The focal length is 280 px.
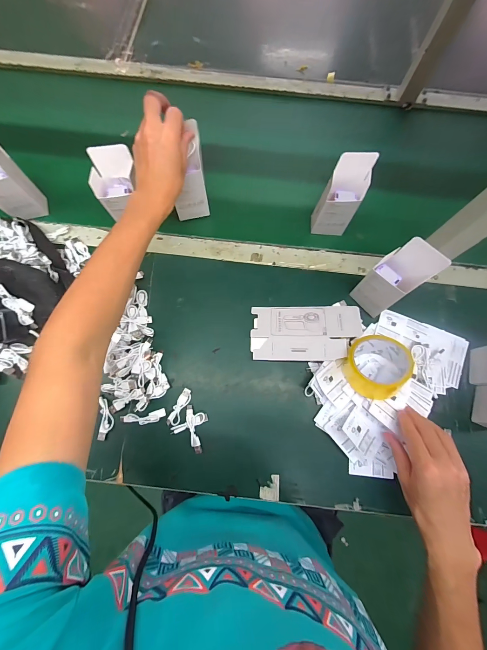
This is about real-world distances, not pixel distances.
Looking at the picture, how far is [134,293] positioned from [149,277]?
4.2cm

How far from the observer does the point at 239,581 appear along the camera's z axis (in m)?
0.26

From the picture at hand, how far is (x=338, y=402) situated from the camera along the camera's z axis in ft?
1.50

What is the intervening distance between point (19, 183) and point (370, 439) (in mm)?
733

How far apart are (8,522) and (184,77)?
83.8 cm

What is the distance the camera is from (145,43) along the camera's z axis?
26.55 inches

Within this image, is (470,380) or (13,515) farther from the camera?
(470,380)

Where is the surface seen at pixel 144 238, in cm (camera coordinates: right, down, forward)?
(-13.4, -11.6, 37.7)

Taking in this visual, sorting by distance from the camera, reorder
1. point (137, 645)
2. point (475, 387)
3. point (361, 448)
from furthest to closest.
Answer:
point (475, 387)
point (361, 448)
point (137, 645)

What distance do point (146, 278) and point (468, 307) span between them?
1.962 ft

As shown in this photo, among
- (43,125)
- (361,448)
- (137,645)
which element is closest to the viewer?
(137,645)

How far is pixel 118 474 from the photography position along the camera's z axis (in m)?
0.44

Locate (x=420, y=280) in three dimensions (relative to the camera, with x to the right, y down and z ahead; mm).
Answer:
(255, -64, 404)

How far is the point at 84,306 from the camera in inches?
12.48

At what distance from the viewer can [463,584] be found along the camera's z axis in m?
0.33

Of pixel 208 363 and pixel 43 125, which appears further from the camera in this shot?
pixel 43 125

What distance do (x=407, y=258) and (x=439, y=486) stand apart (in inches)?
11.92

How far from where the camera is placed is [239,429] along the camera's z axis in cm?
46.8

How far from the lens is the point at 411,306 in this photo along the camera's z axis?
0.53m

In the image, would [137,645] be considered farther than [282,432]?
No

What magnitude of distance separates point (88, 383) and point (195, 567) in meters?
0.22

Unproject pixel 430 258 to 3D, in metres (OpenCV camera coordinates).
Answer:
(0.255, -0.090, 0.382)

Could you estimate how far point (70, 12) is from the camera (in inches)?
28.42
